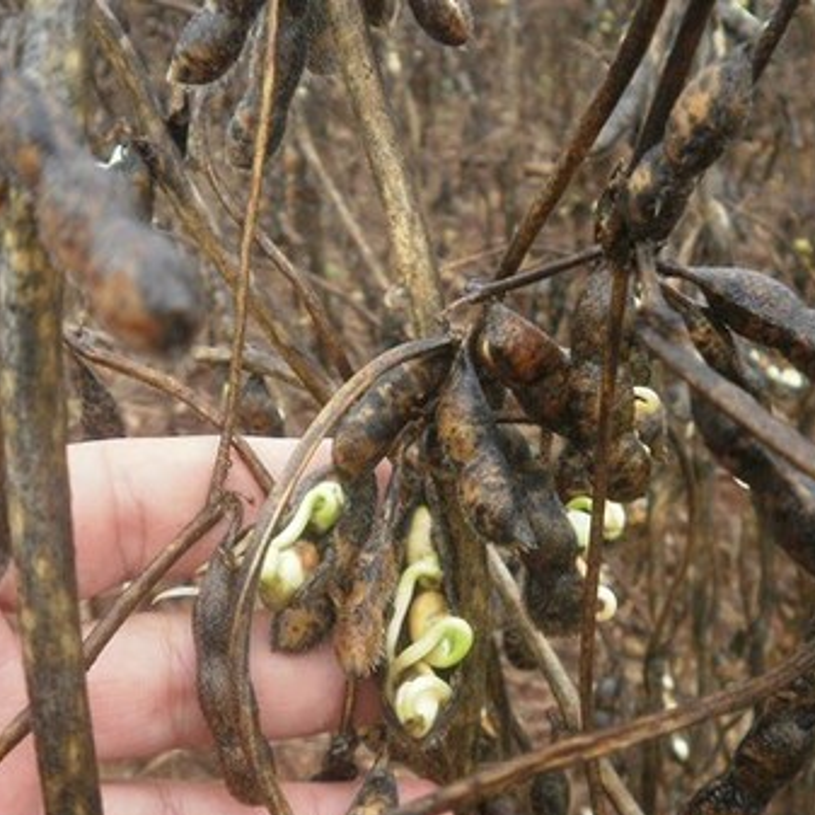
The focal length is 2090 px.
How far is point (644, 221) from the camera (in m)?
0.215
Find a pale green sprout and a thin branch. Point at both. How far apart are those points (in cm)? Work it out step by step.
Pale green sprout: pixel (288, 538), depth ~ 26.5 cm
Thin branch: pixel (97, 637), depth ~ 25.2 cm
Difference across the image ~ 2.6 cm
Depth difference = 26.5 - 25.2 = 1.3 cm
Total distance = sqrt(difference across the image**2 + depth difference**2) = sqrt(2.6**2 + 1.3**2) = 2.9 cm
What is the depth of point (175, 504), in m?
0.371
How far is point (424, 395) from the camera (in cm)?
24.9
